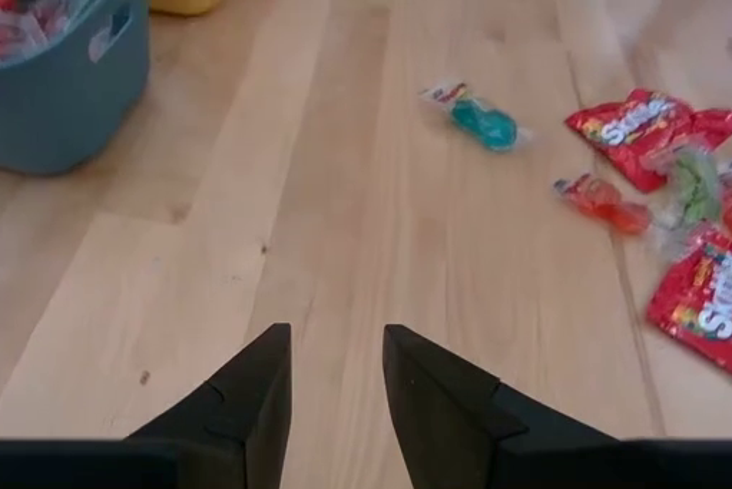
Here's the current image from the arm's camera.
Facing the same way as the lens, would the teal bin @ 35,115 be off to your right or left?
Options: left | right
left
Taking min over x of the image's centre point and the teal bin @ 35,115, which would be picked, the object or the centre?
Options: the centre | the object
the object
